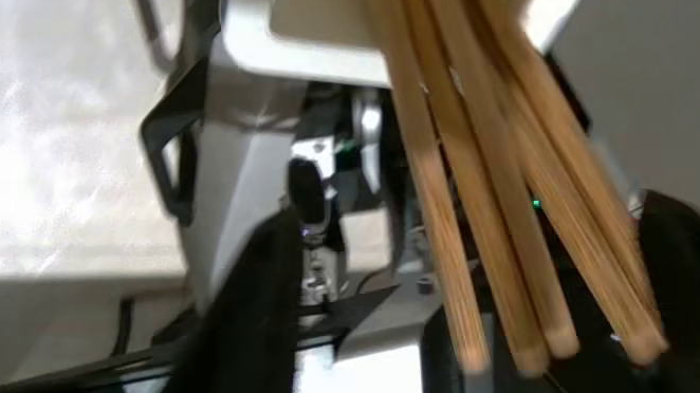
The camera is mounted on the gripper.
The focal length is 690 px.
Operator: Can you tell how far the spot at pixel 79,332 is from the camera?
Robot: The distance from the camera to the spot at pixel 79,332 is 122.3 cm.
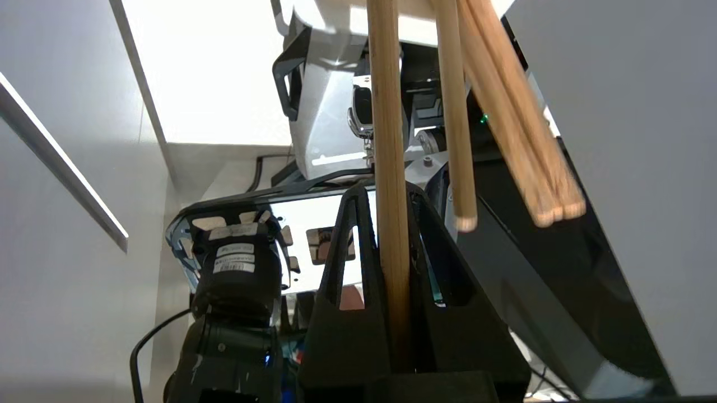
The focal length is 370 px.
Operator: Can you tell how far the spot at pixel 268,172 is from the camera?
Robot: The distance from the camera to the spot at pixel 268,172 is 126.5 cm.
